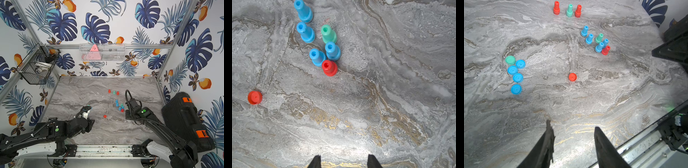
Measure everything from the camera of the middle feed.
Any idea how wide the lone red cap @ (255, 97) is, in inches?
1.2 inches

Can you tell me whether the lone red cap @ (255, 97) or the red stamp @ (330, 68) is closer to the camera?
the red stamp

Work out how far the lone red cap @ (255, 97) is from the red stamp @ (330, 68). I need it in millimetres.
174 millimetres

